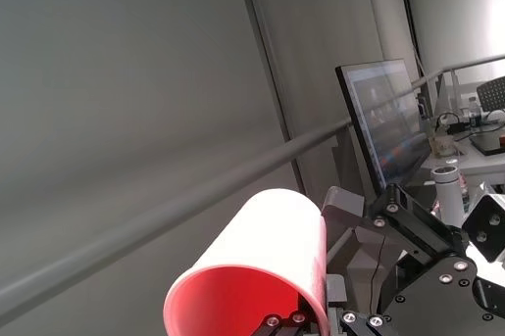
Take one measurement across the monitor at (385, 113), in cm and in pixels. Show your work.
Actual size ≈ 36.8 cm
Opposite edges: (369, 63), (407, 182)
Apparent size = √((407 − 369)² + (182 − 63)²) = 125 px
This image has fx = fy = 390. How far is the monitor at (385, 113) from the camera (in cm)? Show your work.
Depth = focal length × actual size ÷ apparent size = 390 × 36.8 ÷ 125 = 114.8 cm
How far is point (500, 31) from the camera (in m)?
2.906
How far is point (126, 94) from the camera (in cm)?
82.0
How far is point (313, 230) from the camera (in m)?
0.193
